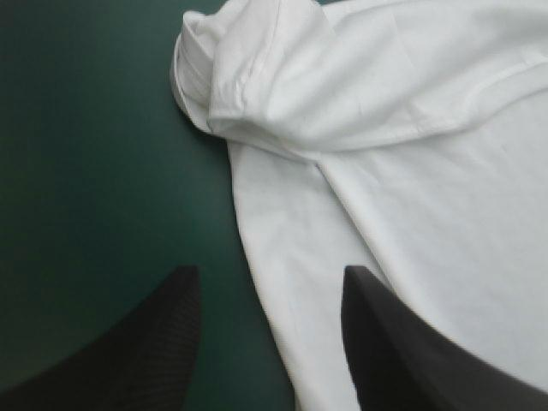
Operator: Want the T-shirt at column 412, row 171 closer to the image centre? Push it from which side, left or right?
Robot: right
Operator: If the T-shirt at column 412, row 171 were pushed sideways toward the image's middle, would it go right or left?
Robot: left
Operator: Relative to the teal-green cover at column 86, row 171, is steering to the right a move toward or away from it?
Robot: away from
